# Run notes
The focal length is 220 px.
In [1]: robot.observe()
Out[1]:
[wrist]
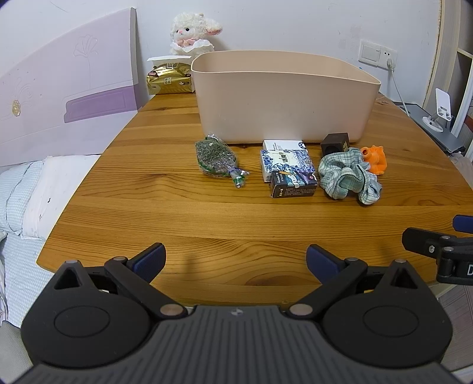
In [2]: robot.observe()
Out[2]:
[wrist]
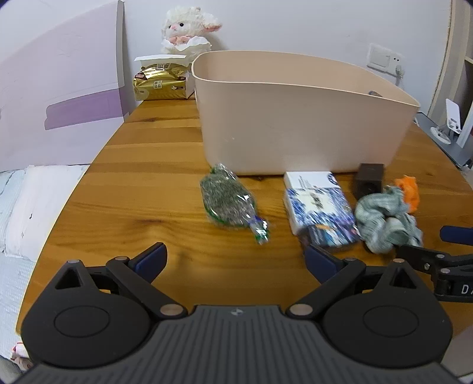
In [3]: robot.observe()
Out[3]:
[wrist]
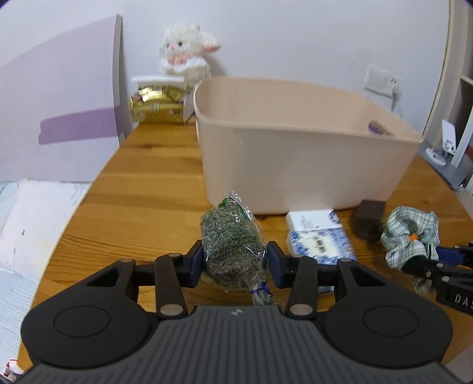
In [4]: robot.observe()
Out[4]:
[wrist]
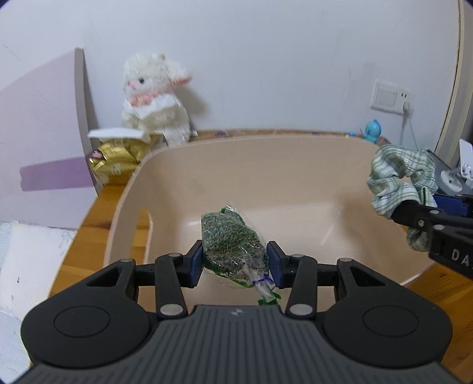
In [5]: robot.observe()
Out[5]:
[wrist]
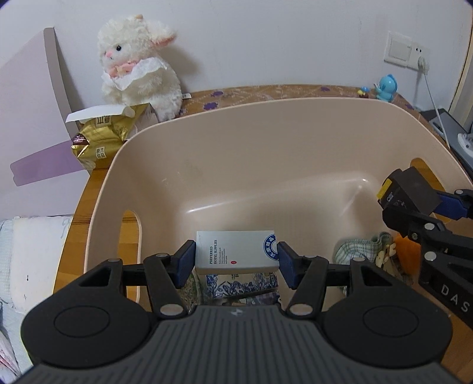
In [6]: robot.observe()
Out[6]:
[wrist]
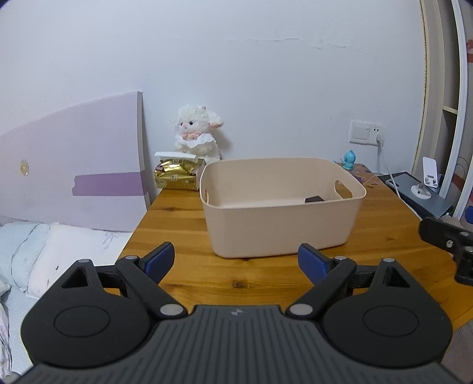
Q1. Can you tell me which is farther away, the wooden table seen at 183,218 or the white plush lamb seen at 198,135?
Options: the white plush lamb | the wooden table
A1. the white plush lamb

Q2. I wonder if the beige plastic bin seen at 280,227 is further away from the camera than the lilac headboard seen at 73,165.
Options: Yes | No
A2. No

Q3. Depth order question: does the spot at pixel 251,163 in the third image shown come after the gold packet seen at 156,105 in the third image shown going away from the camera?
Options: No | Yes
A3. No

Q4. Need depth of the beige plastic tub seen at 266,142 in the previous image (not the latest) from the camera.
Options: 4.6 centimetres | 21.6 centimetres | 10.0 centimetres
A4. 21.6 centimetres

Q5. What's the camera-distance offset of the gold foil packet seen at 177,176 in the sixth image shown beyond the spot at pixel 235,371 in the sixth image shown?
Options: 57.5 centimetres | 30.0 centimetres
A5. 57.5 centimetres

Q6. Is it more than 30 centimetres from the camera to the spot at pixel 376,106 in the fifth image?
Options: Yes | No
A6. No

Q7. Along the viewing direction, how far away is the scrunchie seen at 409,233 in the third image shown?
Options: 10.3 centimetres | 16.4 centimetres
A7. 16.4 centimetres

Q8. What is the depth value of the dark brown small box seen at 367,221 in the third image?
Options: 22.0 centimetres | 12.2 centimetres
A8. 22.0 centimetres

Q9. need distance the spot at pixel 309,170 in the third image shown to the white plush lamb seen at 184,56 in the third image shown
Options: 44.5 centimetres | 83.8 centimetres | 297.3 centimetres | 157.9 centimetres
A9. 44.5 centimetres

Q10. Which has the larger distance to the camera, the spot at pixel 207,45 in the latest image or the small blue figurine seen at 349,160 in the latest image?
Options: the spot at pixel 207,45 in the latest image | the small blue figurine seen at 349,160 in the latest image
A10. the small blue figurine seen at 349,160 in the latest image

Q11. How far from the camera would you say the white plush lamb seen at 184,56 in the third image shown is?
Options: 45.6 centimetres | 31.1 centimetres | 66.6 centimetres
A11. 45.6 centimetres

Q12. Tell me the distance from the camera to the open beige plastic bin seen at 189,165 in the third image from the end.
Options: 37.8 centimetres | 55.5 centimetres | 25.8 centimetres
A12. 25.8 centimetres

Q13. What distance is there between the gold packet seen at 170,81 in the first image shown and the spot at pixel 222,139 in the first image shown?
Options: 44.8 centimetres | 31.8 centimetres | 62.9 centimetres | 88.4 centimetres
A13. 31.8 centimetres

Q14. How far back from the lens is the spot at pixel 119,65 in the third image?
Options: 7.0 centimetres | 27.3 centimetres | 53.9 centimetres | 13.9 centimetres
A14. 53.9 centimetres

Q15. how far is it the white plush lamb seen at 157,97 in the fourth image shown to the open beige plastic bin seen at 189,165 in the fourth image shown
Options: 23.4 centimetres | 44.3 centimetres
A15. 23.4 centimetres

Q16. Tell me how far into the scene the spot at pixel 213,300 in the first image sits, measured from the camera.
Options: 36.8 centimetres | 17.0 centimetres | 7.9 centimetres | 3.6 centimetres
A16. 17.0 centimetres

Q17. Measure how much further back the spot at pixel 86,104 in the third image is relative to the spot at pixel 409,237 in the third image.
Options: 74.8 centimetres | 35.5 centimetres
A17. 35.5 centimetres

